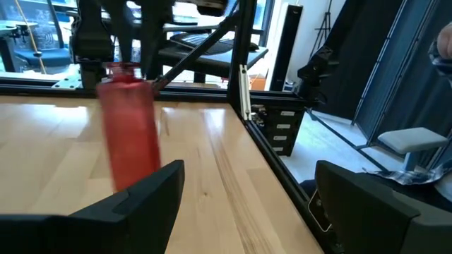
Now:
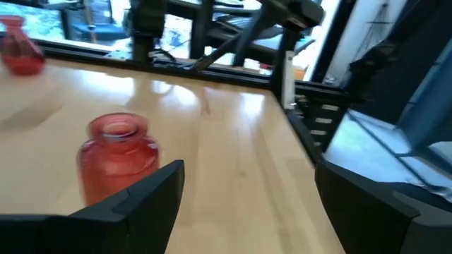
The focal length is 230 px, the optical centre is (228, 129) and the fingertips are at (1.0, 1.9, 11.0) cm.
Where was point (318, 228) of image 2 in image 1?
[282, 235]
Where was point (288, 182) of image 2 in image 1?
[251, 194]
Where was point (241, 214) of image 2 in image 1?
[206, 234]
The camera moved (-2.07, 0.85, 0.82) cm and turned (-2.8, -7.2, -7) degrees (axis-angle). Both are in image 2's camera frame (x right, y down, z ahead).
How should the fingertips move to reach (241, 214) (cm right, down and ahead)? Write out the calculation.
Match in image 1: (206, 234)
Lens distortion: small
Corrected for the turn = (206, 234) rotated by (2.8, 7.2, 7) degrees = (223, 218)
Shift in x = 223 − 241 = -18 px
Pixels from centre = 223 − 228 = -5 px
Depth = (focal length × move right − pixels from centre × move ahead) ÷ shift = (230 × (-2.07) − (-5) × 0.82) ÷ (-18) = (-476.1 − (-4.1)) ÷ (-18) = -472 ÷ (-18) = 26.2 cm
Right of the camera = (x − centre x) × depth ÷ focal length = (241 − 228) × 26.2 ÷ 230 = 1.5 cm
Down from the camera = (y − centre y) × depth ÷ focal length = (214 − 129) × 26.2 ÷ 230 = 9.7 cm
Offset = (right, down, depth) − fingertips = (1.5, 9.7, 26.2) − (1.0, 1.9, 11.0) = (0.5, 7.8, 15.2) cm
Between the fingers? no
